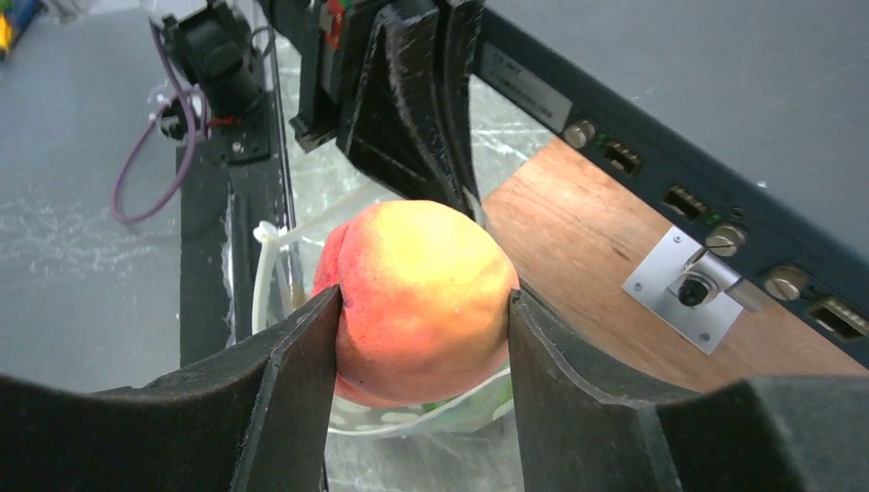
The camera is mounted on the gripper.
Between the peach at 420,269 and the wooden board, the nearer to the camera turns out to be the peach.
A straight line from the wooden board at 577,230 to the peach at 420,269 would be 38.3 centimetres long.
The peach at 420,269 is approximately 5.8 centimetres in width.
